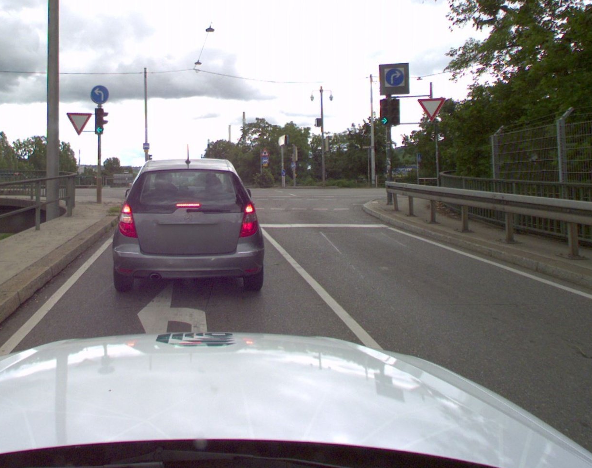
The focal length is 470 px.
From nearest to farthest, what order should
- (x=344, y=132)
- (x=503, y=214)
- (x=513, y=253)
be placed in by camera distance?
(x=513, y=253)
(x=503, y=214)
(x=344, y=132)

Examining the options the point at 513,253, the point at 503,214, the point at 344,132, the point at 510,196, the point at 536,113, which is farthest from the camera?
the point at 344,132

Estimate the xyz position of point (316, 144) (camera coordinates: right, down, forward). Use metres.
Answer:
(2.15, -10.85, 58.80)

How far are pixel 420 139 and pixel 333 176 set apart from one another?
1000 cm

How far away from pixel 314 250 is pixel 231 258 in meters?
3.35

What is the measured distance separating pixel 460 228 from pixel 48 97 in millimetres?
9727

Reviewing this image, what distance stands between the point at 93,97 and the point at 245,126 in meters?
62.9

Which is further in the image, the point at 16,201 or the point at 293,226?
the point at 16,201

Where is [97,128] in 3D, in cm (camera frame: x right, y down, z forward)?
(-636, -325, 1383)

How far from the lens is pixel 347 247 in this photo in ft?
28.3

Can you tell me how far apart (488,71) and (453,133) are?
15.6 feet

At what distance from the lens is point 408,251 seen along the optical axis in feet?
28.1

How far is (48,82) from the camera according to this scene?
10259mm

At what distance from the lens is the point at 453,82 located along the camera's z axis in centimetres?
2109

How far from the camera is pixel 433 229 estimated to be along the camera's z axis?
1055 cm

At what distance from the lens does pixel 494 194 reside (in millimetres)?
9117

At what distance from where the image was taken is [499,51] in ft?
62.0

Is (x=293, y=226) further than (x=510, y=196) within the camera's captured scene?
Yes

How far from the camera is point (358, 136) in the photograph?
175 feet

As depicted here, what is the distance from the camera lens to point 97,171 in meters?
35.7

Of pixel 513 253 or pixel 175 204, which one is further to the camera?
pixel 513 253

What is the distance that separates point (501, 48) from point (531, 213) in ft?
48.2

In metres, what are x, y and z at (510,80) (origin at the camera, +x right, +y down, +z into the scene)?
(7.33, -5.44, 18.03)
